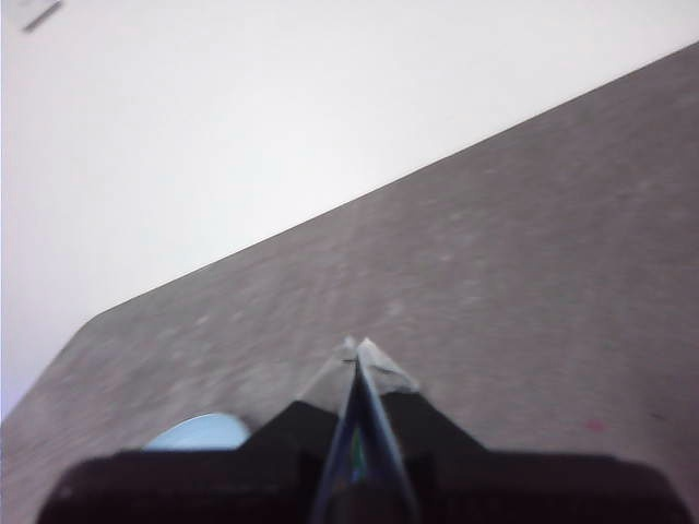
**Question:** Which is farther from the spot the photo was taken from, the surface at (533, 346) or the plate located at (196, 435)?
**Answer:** The plate located at (196, 435)

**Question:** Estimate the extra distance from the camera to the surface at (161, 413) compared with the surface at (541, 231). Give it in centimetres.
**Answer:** 10 cm

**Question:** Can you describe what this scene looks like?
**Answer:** A dark gripper reaches in over a mottled grey-brown surface, with something whitish near its tips. A pale blue rounded object lies to the left, and the background beyond the surface is plain white. The view is tilted and a bit blurry.

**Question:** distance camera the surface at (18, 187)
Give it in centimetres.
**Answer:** 89 cm

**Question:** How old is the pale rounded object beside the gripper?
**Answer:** The photo can't show its age.

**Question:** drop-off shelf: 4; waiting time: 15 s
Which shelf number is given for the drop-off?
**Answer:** 4

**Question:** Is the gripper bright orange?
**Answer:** No, the gripper is black.

